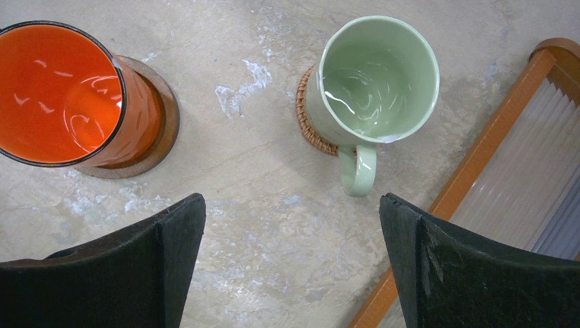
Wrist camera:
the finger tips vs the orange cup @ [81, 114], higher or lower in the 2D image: lower
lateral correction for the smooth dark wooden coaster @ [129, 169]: left
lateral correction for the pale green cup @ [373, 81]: right
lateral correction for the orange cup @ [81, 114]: left
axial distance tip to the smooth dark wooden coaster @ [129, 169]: 8.2 cm
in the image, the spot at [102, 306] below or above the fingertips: below
